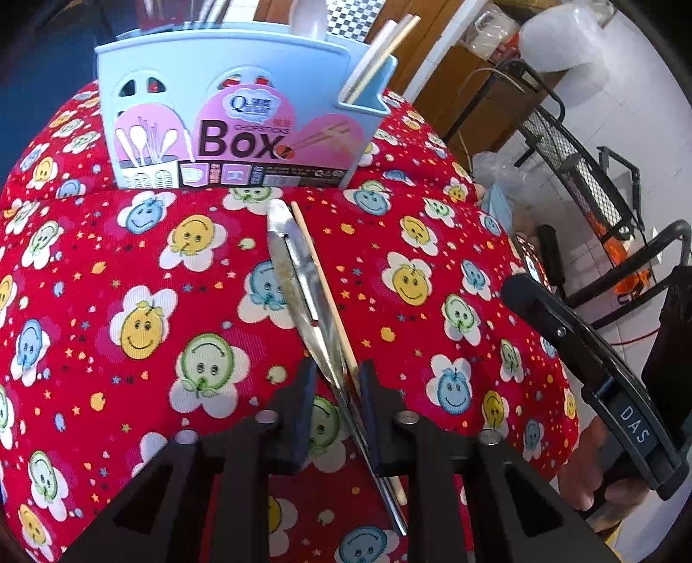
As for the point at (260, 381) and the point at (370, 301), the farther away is the point at (370, 301).
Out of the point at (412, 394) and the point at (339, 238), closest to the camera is the point at (412, 394).
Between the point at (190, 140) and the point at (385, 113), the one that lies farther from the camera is the point at (385, 113).
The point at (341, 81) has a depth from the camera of 113 mm.
